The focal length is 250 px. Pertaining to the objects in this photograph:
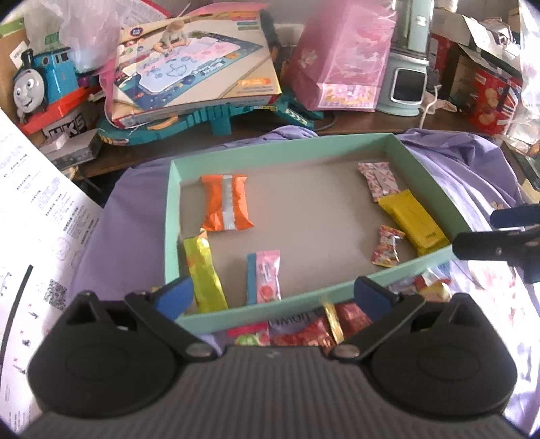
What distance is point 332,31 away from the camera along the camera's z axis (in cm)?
35.9

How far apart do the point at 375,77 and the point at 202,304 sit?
22.91 inches

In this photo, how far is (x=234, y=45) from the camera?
0.41 meters

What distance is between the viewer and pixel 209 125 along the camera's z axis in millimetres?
506

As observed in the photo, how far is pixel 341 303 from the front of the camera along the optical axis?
0.26 meters

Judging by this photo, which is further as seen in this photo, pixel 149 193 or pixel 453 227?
pixel 149 193

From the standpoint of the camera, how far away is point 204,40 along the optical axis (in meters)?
0.40

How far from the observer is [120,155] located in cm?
45.4

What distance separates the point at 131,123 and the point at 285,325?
426mm

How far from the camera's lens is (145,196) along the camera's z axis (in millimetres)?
384

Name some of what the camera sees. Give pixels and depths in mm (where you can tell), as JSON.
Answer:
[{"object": "orange packet", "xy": [226, 202], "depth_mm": 336}, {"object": "boxed play mat", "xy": [199, 67], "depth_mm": 394}, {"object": "pink-and-blue stick", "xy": [265, 277], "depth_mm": 275}, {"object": "green tray", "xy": [170, 209], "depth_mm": 305}, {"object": "yellow-green stick", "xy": [204, 274], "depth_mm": 270}, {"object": "toy train", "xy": [41, 80]}]

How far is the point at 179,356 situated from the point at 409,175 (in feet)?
1.42

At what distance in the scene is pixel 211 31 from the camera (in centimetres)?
39.9

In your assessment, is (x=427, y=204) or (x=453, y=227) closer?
(x=453, y=227)

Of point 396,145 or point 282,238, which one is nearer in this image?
point 282,238

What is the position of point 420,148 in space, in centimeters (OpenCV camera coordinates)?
(34.1, -16.2, 49.5)

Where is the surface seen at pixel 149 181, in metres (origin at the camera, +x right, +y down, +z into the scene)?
(-0.220, -0.066, 0.407)

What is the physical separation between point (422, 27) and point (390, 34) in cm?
13.0
